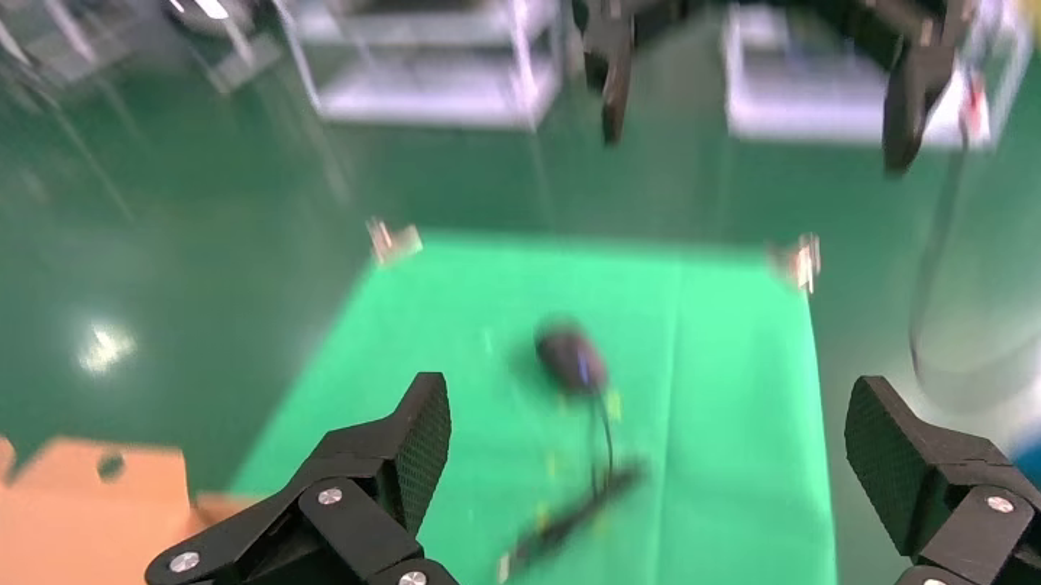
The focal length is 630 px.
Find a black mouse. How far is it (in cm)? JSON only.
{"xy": [568, 354], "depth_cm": 66.2}
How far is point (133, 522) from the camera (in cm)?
53.7
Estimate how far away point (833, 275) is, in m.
0.762
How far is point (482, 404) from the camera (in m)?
0.649
